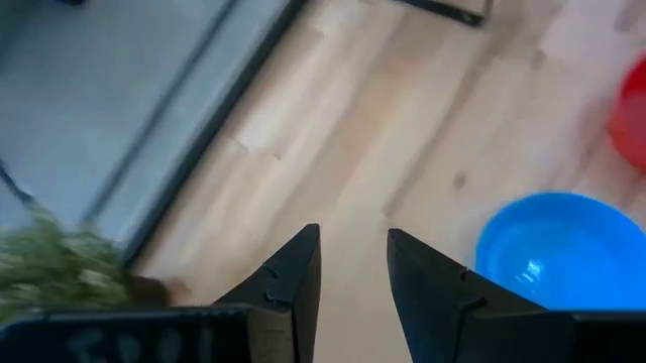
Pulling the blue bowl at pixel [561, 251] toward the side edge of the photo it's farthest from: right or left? left
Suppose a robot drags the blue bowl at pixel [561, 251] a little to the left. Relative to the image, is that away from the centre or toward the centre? toward the centre
